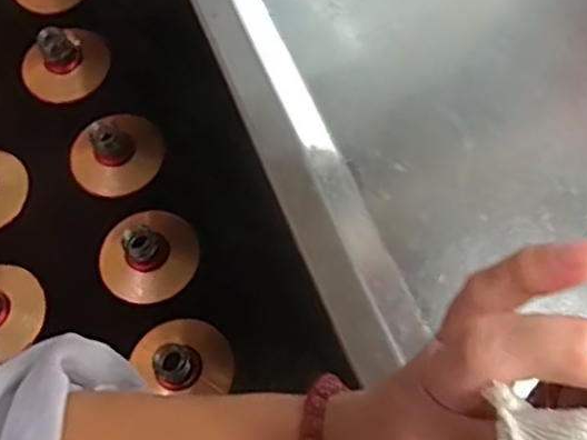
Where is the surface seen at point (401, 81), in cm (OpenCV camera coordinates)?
(6.9, -8.6, 45.0)

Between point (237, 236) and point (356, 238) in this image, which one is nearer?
point (356, 238)

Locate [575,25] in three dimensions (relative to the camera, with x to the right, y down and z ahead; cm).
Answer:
(18.8, -13.0, 46.9)

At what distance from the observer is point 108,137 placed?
61.9 centimetres

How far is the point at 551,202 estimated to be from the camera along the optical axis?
0.41 m

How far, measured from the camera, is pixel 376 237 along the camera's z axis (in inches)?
15.88

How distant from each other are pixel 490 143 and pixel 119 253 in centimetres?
31.5

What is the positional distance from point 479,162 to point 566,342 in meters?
0.26

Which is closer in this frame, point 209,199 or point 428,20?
point 428,20

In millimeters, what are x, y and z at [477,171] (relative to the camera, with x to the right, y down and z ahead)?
(109, -29, 422)

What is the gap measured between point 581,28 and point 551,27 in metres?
0.02

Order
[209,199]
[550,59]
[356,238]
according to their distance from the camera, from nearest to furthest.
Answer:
[356,238] → [550,59] → [209,199]

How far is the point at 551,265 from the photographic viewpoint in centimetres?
19.3

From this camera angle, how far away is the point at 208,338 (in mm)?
579

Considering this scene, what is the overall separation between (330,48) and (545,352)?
317mm

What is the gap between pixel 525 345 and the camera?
0.18 m

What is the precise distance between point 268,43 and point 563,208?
0.666ft

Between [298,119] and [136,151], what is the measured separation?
0.25 meters

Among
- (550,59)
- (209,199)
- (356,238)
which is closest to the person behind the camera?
(356,238)

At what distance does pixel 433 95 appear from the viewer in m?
0.45

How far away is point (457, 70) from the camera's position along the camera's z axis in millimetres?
455

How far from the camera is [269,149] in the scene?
42.0 cm
